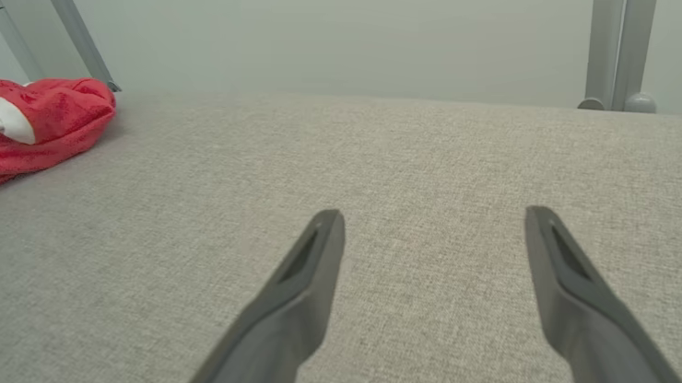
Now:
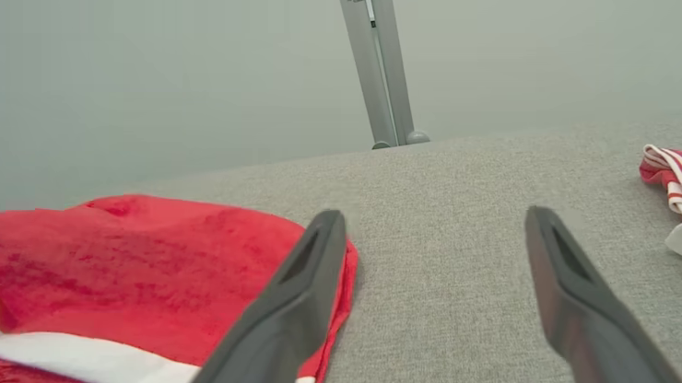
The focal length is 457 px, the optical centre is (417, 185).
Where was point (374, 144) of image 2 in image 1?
[583, 100]
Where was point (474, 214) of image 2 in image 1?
out of view
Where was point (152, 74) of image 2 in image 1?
out of view
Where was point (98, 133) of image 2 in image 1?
[285, 32]
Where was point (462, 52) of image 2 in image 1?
out of view
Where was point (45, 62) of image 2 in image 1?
out of view
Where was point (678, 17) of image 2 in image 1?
out of view
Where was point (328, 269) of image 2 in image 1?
on the gripper
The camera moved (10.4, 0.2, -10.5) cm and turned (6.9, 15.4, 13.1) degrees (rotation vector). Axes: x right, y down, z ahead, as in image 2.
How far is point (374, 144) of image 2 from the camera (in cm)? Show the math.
In image 1: (583, 100)
Lens distortion: small
Without the rotation = (583, 100) rotated by (-6.9, -15.4, -13.1) degrees = (437, 139)
Shift in x = 437 - 374 = 63 px
Pixels from centre = 437 - 417 = 20 px
Depth = (focal length · move right - pixels from centre · move ahead) / shift = (457 · 10.4 - 20 · (-10.5)) / 63 = (4752.8 - (-210)) / 63 = 4962.8 / 63 = 78.8 cm
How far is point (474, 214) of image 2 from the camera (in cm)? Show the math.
In image 1: out of view, so can't triangulate
Depth by eye ≈ 32.2 cm
